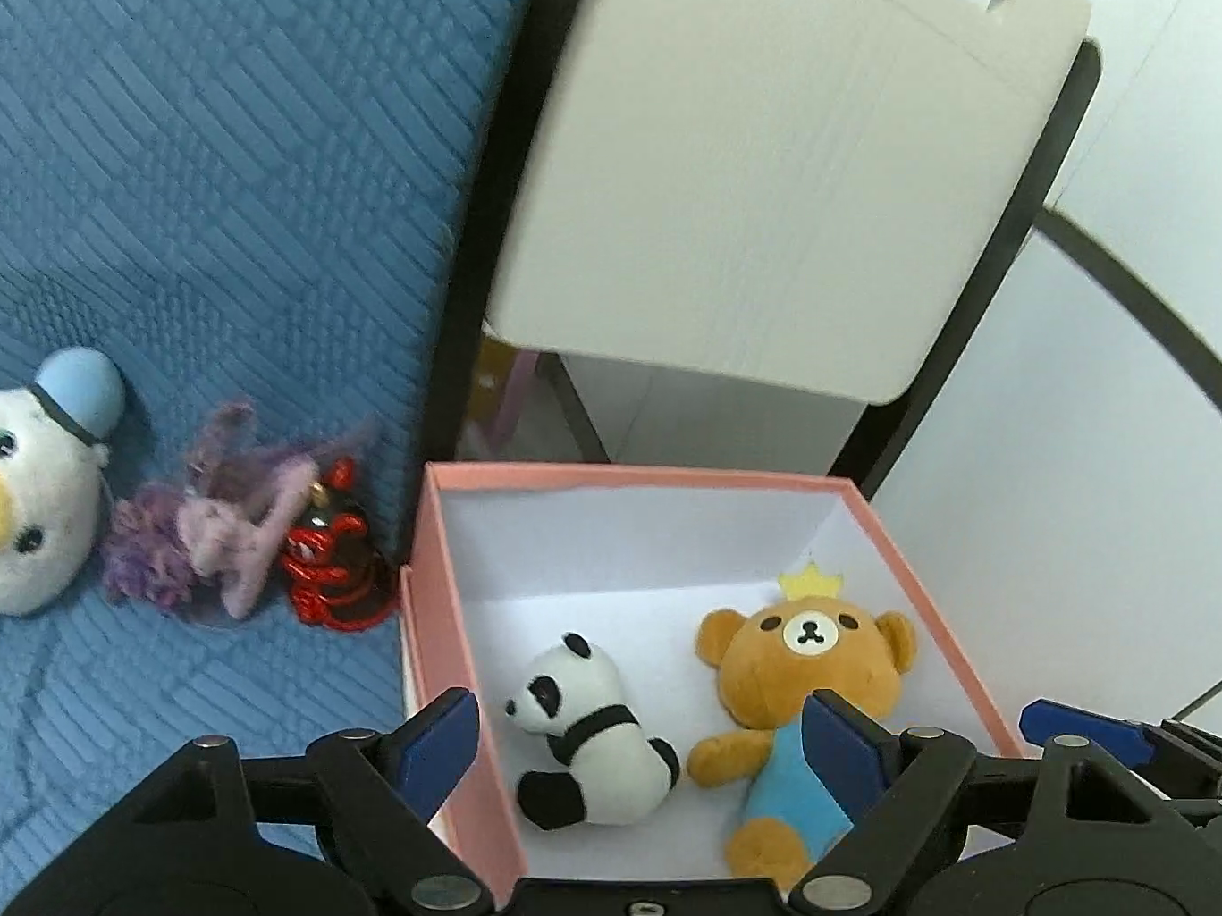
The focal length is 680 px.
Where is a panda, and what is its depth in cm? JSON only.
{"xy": [620, 775], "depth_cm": 33.7}
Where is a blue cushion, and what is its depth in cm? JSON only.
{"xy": [213, 181], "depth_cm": 24.8}
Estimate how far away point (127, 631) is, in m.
0.314
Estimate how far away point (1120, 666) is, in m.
0.400
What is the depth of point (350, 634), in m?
0.380
